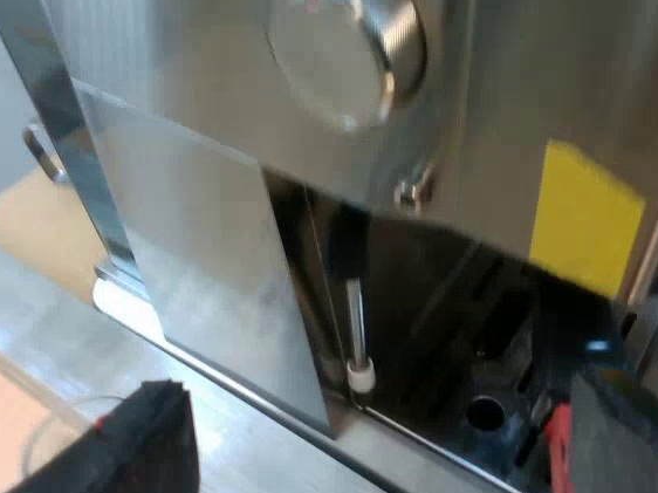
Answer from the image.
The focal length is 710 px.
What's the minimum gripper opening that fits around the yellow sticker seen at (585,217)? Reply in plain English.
Just about 2.5cm.
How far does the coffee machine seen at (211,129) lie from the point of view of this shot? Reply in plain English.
Approximately 23.9cm.
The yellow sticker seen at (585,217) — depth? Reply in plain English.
17.8cm, roughly.
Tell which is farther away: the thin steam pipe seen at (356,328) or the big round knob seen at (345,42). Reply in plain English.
That's the thin steam pipe.
